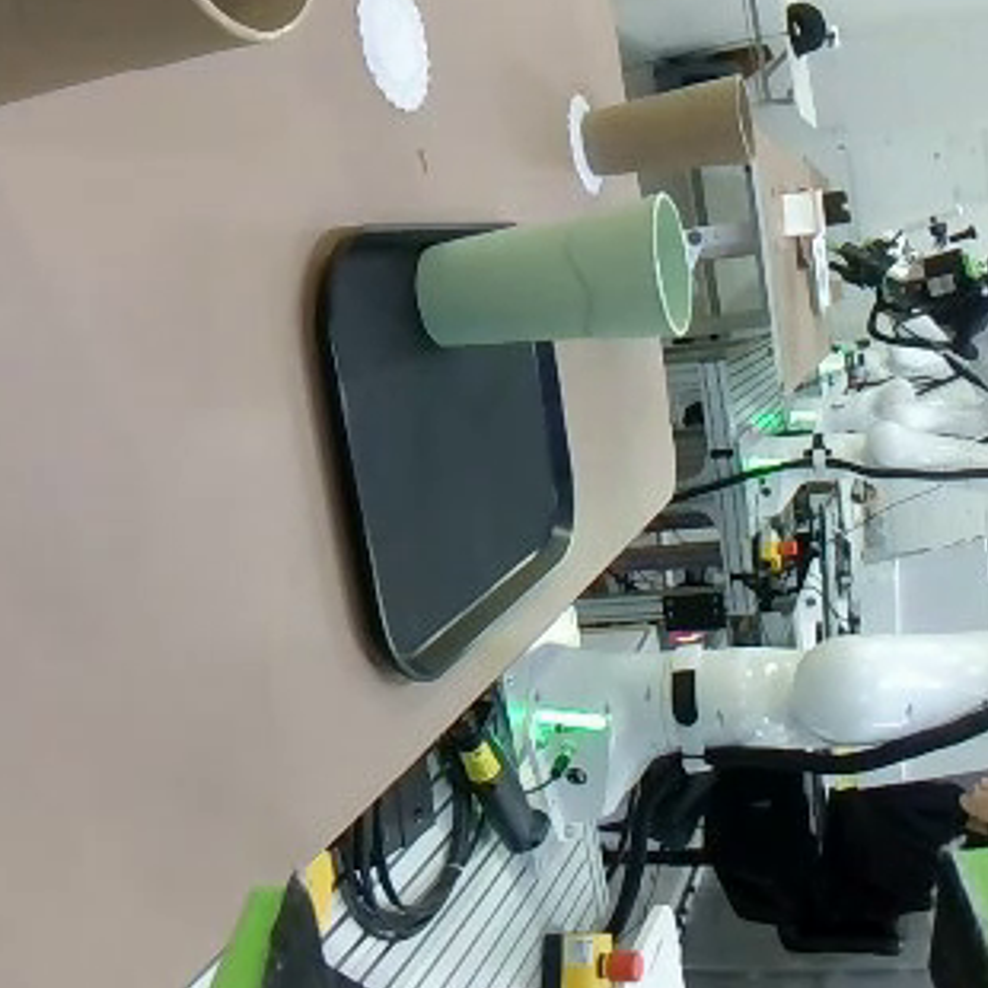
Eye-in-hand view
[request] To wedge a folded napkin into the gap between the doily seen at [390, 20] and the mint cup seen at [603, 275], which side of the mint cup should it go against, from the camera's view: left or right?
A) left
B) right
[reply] A)
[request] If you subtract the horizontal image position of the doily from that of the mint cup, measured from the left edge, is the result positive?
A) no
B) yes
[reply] B)
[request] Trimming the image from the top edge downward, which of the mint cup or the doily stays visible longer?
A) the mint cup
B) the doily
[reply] A)
